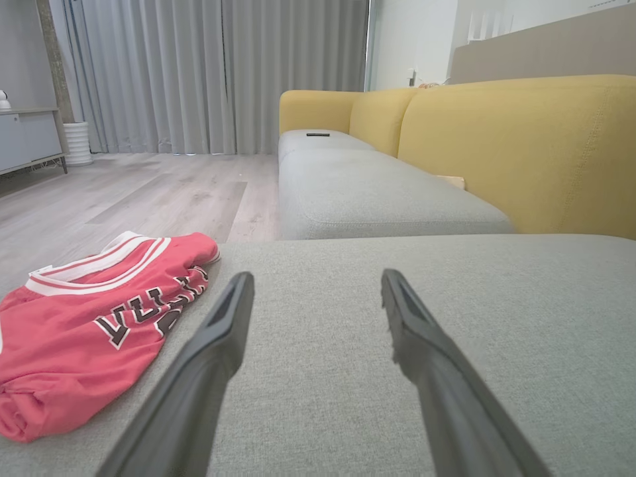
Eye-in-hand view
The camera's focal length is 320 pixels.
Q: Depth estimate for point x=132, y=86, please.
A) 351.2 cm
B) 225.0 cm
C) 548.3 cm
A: A
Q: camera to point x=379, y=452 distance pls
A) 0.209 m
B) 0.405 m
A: A
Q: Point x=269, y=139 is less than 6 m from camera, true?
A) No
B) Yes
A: B
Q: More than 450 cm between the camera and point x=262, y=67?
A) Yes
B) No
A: B
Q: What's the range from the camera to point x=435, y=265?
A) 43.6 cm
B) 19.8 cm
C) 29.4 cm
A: A
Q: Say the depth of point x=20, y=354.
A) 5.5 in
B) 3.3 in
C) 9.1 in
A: C
